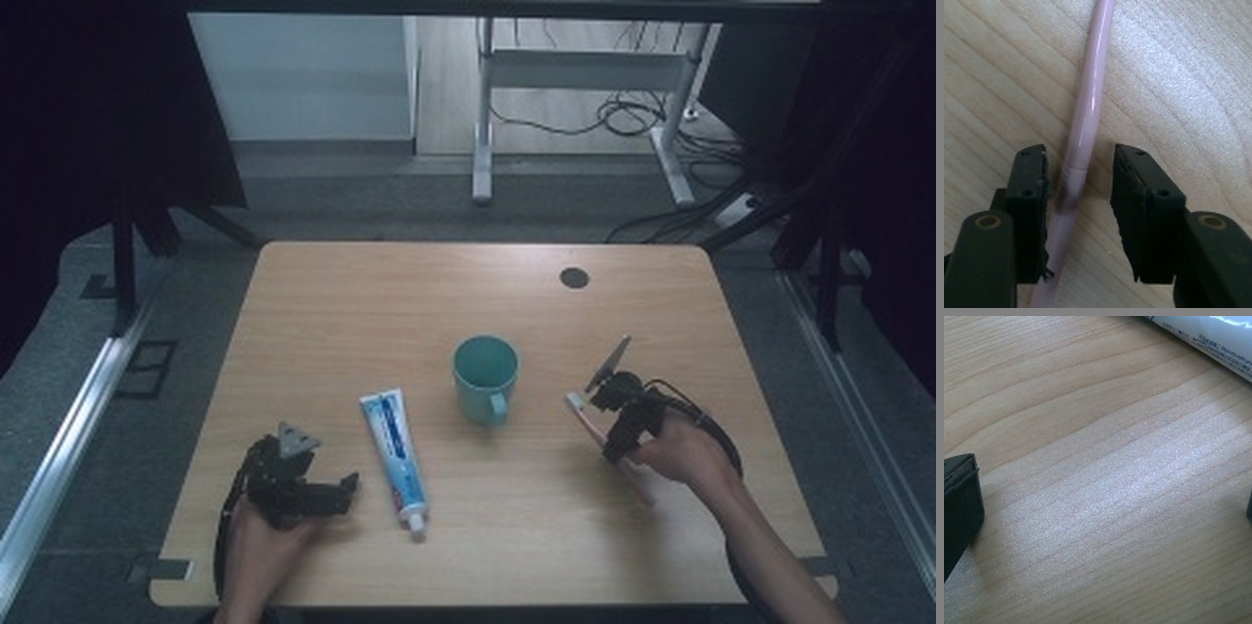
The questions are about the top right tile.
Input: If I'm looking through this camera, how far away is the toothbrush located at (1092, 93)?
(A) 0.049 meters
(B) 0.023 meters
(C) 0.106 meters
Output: (C)
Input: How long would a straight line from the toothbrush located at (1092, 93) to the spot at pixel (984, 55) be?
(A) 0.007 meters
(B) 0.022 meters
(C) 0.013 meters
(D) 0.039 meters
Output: (D)
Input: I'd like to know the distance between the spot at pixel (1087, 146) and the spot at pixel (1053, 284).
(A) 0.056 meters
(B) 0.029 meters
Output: (A)
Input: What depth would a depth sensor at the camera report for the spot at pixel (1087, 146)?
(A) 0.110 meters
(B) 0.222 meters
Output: (A)
